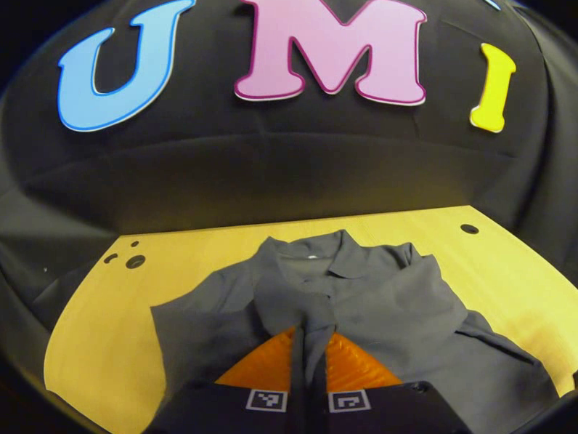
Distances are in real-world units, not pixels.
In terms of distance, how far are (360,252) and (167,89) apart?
0.494 meters

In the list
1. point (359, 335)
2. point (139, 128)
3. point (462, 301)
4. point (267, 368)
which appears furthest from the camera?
point (139, 128)

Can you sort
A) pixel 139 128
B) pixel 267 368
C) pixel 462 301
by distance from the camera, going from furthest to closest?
1. pixel 139 128
2. pixel 462 301
3. pixel 267 368

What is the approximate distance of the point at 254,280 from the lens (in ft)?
1.191

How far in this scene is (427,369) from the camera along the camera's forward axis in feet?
0.565

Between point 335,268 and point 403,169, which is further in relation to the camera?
point 403,169

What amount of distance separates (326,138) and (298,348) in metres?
0.404

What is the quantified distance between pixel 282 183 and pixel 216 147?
0.161 meters

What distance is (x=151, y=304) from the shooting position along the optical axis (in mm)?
332

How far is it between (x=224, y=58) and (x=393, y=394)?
1.520 feet

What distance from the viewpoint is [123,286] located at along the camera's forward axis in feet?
1.222

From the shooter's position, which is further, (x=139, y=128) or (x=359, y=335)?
(x=139, y=128)

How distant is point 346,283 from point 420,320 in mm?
138

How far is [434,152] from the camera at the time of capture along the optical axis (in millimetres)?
433

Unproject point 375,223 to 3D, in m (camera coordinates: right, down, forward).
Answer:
(0.208, 0.017, 0.531)

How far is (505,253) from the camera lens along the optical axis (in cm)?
36.8

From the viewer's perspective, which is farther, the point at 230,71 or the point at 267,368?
the point at 230,71

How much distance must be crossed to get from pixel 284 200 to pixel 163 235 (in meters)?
0.334

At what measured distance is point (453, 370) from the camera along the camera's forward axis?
159 mm

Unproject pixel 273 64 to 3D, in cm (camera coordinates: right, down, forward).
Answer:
(-3.3, -28.5, 30.6)

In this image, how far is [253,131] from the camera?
394mm

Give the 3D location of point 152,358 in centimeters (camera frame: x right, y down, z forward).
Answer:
(-20.0, 22.0, 22.7)

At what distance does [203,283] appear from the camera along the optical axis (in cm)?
35.1
